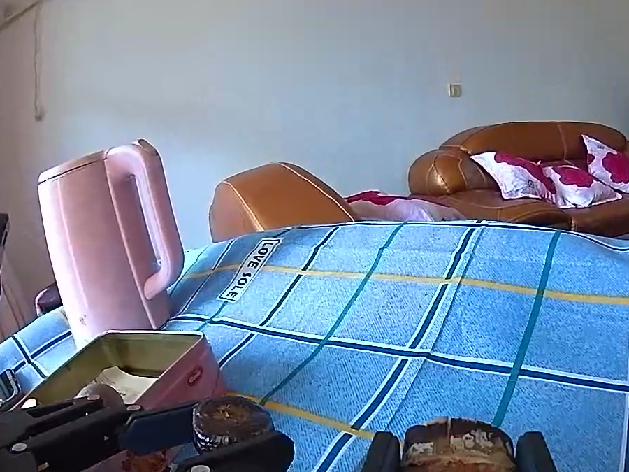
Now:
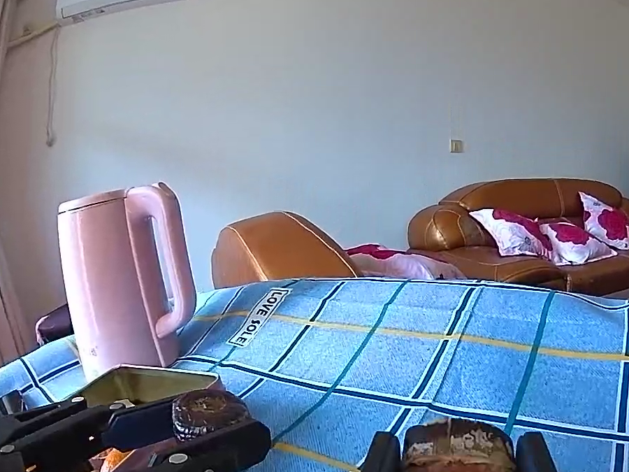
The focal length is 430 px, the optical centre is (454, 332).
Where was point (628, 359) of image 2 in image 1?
out of view
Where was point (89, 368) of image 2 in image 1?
[79, 337]
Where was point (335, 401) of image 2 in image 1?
[328, 353]
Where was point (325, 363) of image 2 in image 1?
[318, 314]
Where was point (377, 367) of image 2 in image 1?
[372, 315]
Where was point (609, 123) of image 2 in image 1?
[612, 67]
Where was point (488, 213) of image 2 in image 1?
[490, 156]
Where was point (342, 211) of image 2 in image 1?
[340, 159]
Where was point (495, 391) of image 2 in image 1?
[498, 339]
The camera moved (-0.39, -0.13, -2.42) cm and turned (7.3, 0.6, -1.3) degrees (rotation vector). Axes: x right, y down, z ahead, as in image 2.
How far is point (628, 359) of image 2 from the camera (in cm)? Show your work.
In image 1: out of view, so can't triangulate
Estimated depth ≈ 32.2 cm
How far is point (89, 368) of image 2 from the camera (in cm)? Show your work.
In image 1: (79, 337)
Lens distortion: too large to triangulate
Estimated depth ≈ 36.0 cm
